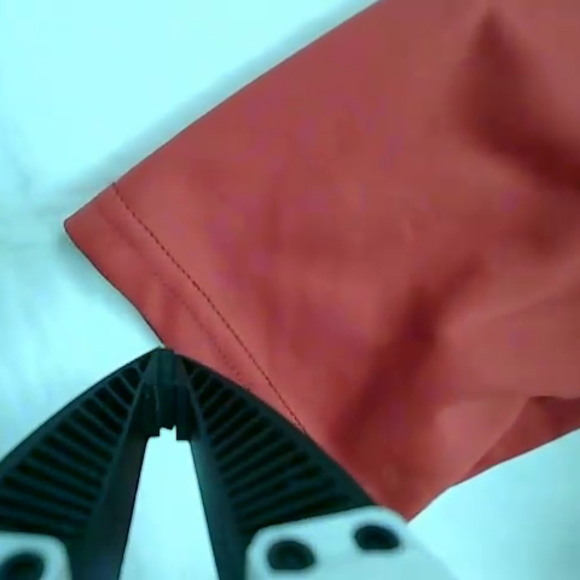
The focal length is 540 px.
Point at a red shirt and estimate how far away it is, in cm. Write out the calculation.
Pixel: (365, 242)
Opposite edges: (291, 58), (547, 442)
Apparent span = √((547 - 291)² + (442 - 58)²) = 462 px
True span ≈ 15.0 cm
Depth = focal length · true span / apparent span = 540 · 15.0 / 462 = 17.5 cm
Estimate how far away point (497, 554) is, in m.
0.202
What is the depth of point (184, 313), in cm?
17.2
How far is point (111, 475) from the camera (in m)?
0.091
